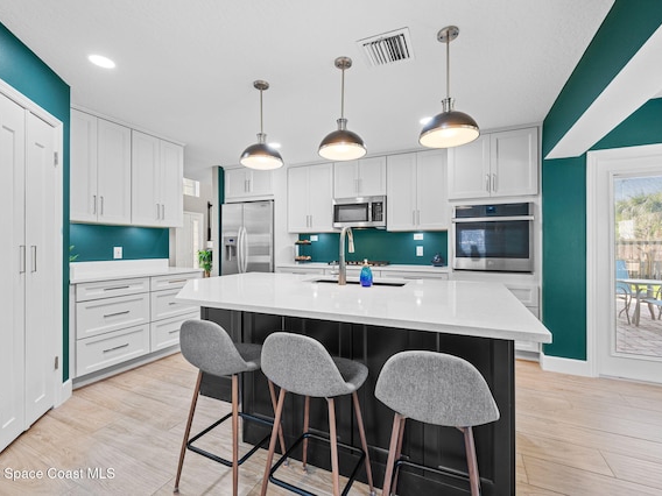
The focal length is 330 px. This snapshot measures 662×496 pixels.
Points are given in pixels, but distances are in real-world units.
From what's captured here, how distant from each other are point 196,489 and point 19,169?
2.18 m

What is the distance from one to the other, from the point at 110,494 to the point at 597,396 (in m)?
3.45

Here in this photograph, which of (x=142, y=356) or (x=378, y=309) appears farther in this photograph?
(x=142, y=356)

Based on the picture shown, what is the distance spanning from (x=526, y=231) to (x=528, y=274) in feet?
1.47

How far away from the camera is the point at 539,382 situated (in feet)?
9.85

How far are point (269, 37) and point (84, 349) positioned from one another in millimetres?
2868

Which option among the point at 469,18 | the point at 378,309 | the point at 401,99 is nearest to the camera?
the point at 378,309

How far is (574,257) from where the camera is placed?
319 centimetres

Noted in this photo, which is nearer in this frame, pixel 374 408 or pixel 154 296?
pixel 374 408

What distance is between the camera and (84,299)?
280cm

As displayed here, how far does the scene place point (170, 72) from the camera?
96.6 inches

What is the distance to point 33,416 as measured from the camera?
2.22 m

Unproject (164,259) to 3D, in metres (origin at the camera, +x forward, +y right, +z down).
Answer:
(4.29, -2.16, 0.14)

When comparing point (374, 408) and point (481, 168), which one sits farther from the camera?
point (481, 168)

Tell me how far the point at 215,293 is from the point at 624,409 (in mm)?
3096

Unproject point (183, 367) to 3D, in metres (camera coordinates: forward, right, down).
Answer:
(3.35, -1.49, 1.21)

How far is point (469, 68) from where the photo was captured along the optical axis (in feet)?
7.76

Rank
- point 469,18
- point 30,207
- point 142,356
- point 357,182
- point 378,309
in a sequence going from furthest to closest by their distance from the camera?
point 357,182, point 142,356, point 30,207, point 469,18, point 378,309

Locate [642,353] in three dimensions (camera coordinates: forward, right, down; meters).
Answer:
(3.01, 2.83, 0.96)

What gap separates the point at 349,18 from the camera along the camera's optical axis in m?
1.86

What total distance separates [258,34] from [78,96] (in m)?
1.93

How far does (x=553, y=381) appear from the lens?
3.02 meters

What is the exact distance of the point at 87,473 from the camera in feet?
5.88
